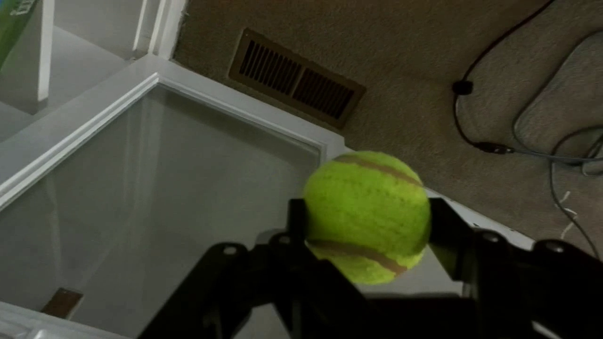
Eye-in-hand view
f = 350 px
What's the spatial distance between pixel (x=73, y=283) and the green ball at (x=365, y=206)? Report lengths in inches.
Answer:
14.5in
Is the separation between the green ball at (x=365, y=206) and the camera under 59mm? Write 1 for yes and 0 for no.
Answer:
0
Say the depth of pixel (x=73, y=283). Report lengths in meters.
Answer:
0.368m
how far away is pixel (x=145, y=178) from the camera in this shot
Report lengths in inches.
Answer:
21.4in
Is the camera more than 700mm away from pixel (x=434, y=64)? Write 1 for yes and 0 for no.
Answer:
1
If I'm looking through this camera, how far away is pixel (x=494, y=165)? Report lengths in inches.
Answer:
37.3in
